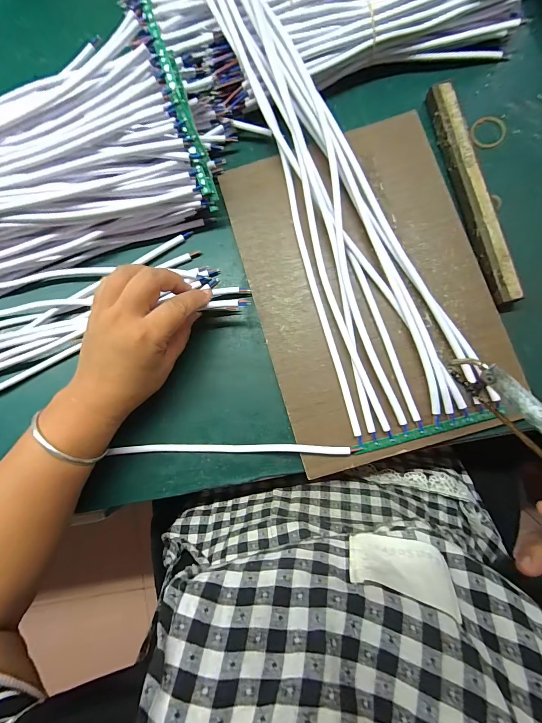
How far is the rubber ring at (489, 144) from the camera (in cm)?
31.4
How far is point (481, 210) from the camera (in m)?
0.285
